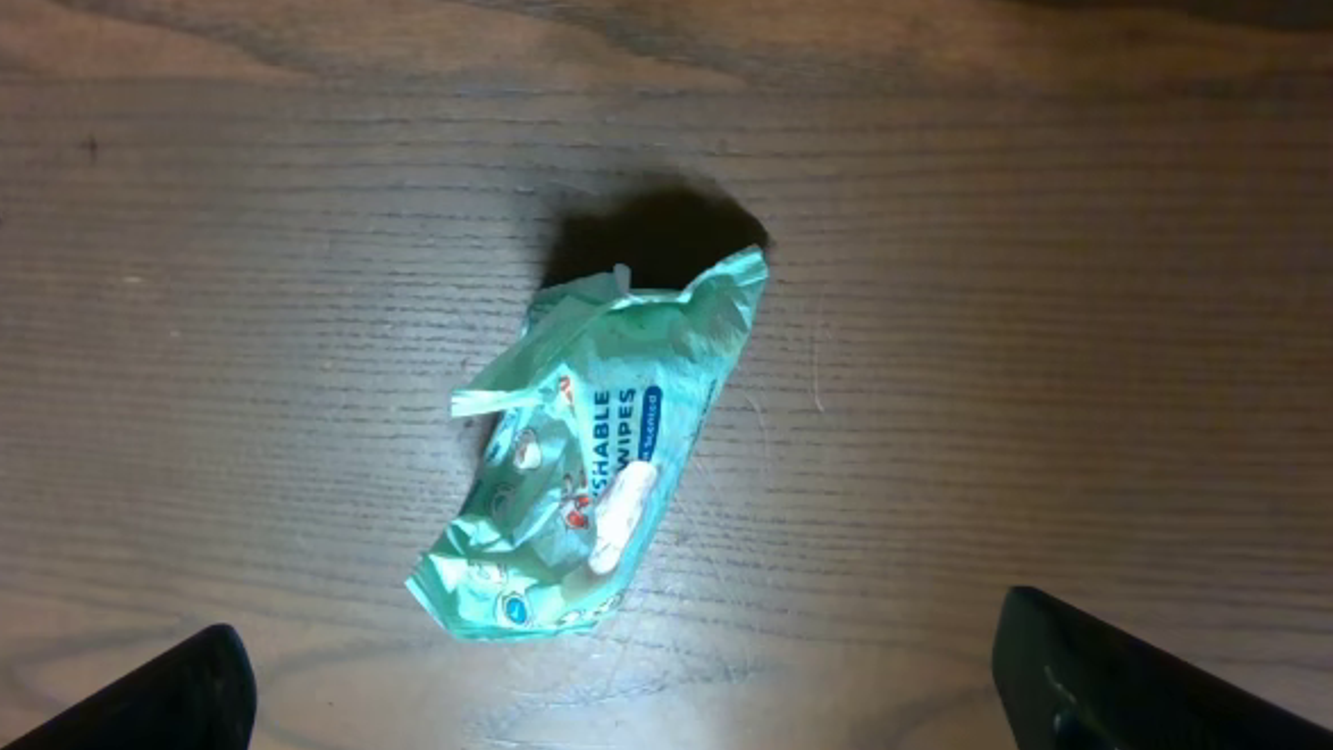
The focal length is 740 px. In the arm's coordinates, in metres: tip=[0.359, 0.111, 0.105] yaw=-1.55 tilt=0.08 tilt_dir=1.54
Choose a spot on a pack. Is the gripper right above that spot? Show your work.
Pack: at (589, 453)
Going straight down, the gripper lands at: (627, 430)
Gap right in the image ≈ -0.008 m
Gap up in the image ≈ -0.005 m
Image right, in the arm's axes = (cos(yaw), sin(yaw)) = (cos(-1.55), sin(-1.55)) = (0.021, -1.000)
Image up, in the arm's axes = (-sin(yaw), cos(yaw)) = (1.000, 0.021)
Move = gap right × image right + gap up × image up = -0.008 × (0.021, -1.000) + (-0.005) × (1.000, 0.021) = (-0.005, 0.008) m
New position = tip + move = (0.359, 0.111) + (-0.005, 0.008) = (0.354, 0.119) m
Length of the move = √((-0.005)² + 0.008²) = 0.009 m
Lined up (within 0.02 m)? 0.009 < 0.02, so yes
